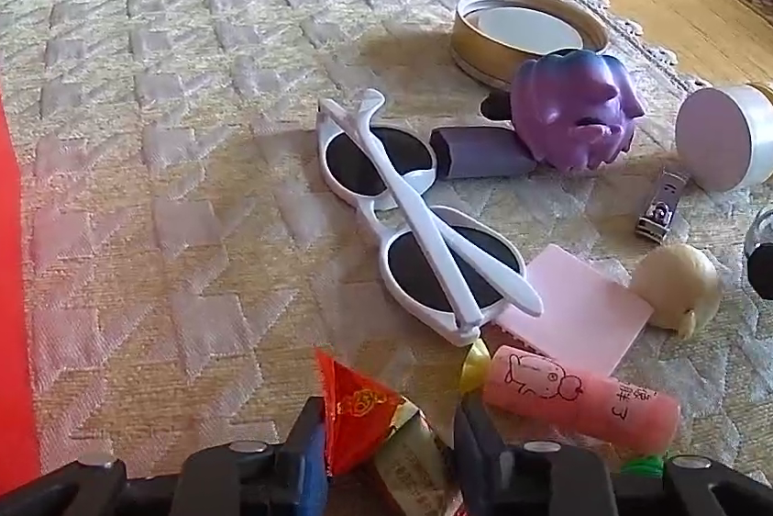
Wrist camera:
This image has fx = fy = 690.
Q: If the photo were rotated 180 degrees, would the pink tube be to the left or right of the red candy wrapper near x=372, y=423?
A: Left
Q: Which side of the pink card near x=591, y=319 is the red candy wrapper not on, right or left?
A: Right
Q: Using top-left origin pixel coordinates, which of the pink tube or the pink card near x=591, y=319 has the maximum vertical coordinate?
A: The pink tube
